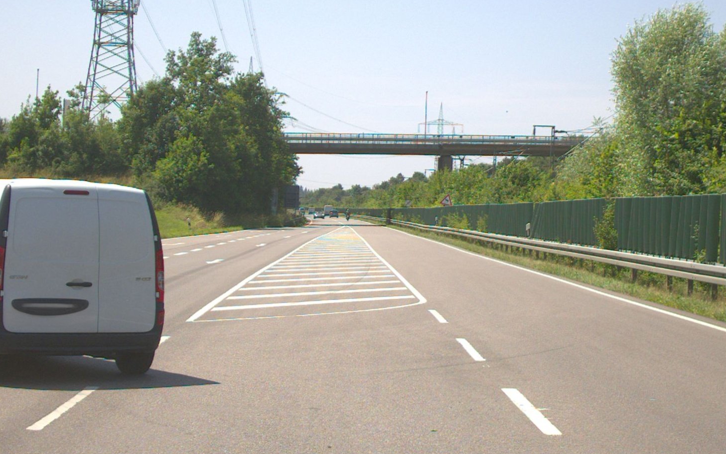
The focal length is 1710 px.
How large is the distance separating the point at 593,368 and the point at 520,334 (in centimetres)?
448

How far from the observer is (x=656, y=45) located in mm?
47973

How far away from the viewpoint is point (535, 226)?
198ft

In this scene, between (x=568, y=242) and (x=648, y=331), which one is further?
(x=568, y=242)

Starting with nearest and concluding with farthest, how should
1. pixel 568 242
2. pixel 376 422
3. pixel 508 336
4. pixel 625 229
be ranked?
pixel 376 422, pixel 508 336, pixel 625 229, pixel 568 242

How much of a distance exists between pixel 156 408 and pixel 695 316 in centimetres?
1399

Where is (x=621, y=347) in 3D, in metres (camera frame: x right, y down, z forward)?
(2.96, 1.37, 19.52)

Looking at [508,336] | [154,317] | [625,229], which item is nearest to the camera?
[154,317]

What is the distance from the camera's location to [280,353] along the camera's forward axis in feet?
60.4

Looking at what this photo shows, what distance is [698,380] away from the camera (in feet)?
51.6

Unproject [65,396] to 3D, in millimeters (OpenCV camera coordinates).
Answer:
(-2398, 1359, 13802)

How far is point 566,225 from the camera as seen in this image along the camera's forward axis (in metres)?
51.9

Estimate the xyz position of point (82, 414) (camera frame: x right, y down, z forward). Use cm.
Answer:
(-207, 137, 1266)

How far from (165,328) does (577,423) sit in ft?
13.7

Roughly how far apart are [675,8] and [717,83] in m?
4.04

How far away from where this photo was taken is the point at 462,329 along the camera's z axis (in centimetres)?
2193

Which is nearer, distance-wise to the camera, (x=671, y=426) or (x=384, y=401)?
(x=671, y=426)

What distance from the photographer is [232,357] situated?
1773cm

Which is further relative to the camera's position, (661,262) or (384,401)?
(661,262)

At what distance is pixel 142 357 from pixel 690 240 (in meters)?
20.1

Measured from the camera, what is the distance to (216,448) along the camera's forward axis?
1091 centimetres

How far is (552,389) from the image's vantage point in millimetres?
14711

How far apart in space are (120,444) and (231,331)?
33.6 ft
